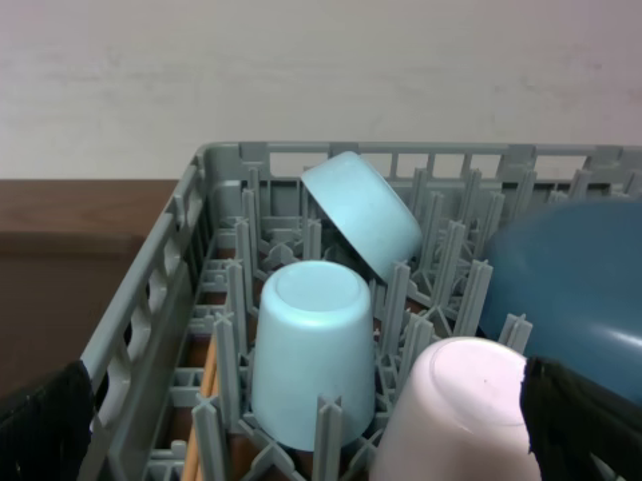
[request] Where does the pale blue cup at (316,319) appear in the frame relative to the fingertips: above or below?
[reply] In the frame, the pale blue cup at (316,319) is above the fingertips.
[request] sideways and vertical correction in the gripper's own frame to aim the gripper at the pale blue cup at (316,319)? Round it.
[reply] Move the gripper 1 cm right and 5 cm down.
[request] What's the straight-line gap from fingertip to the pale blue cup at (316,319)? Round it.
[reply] Looks like 11 cm.
